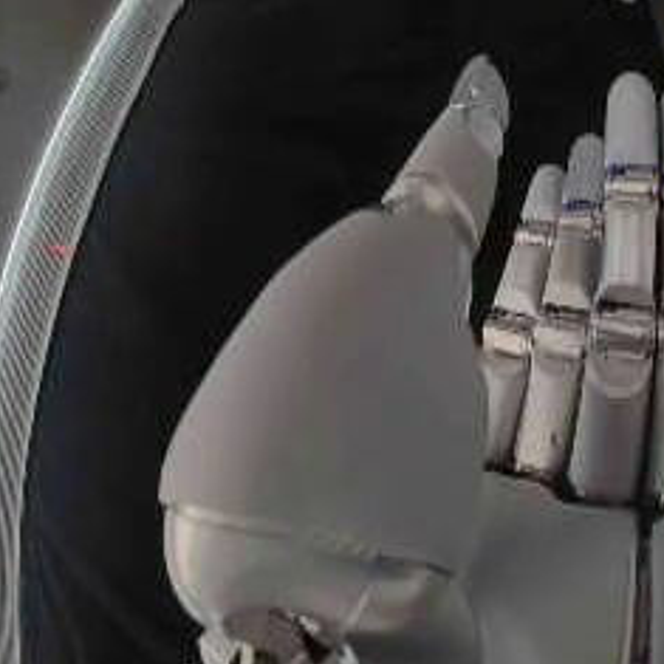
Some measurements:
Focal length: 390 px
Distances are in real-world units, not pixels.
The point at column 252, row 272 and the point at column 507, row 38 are 711mm apart.
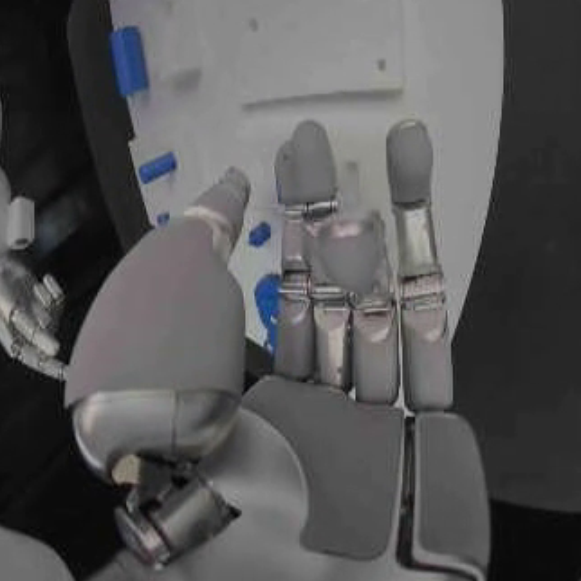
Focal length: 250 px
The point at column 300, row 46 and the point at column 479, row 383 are 229mm apart.
